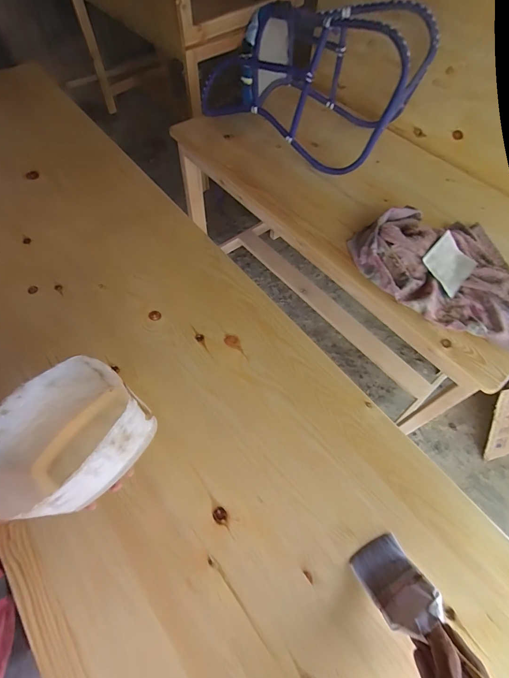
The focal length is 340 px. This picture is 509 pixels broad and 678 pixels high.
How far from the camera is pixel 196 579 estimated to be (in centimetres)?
47.3

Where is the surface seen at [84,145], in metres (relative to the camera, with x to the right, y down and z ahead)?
(-0.487, -0.556, 0.967)

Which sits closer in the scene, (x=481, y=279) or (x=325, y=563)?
(x=325, y=563)

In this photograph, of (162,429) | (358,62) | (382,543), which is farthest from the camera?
(358,62)

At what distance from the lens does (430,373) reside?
154.2cm

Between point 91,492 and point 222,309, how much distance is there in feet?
1.40

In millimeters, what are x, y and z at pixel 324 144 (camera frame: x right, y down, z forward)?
(234, -647, 1115)

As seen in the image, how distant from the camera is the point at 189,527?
0.51m

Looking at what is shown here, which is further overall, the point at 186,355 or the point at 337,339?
the point at 337,339

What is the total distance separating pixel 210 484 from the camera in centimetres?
53.7

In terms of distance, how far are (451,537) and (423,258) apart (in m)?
0.56

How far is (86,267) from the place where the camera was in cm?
74.0

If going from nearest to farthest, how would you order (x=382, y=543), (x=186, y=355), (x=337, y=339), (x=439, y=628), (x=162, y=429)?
(x=439, y=628) < (x=382, y=543) < (x=162, y=429) < (x=186, y=355) < (x=337, y=339)

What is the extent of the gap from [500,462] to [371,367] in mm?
620

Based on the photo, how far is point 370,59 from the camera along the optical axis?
1.13m

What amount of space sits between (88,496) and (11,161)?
99.6cm

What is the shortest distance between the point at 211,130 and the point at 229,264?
63.5cm

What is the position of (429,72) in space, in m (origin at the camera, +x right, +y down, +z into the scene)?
(0.513, -0.784, 0.980)

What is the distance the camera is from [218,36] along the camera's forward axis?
61.44 inches

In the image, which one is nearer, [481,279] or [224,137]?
[481,279]

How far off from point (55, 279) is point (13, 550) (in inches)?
19.79

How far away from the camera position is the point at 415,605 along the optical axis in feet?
1.40

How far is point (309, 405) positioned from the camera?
61.8cm
